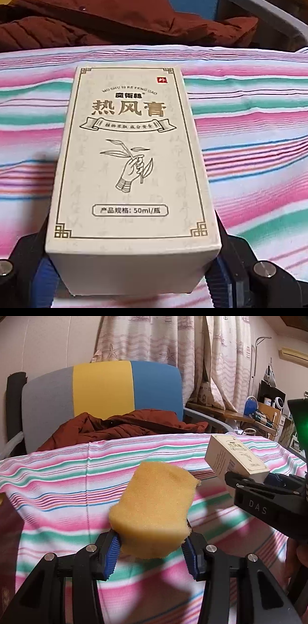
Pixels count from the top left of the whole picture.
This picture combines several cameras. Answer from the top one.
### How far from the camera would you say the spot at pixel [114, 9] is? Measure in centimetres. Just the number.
44

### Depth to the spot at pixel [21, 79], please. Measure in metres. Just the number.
0.27

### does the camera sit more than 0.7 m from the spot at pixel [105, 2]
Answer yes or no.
no

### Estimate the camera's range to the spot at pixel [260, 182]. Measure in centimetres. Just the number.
21

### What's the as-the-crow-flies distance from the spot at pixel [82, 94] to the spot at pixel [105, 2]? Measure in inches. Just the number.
15

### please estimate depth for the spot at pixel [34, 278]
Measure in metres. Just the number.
0.08

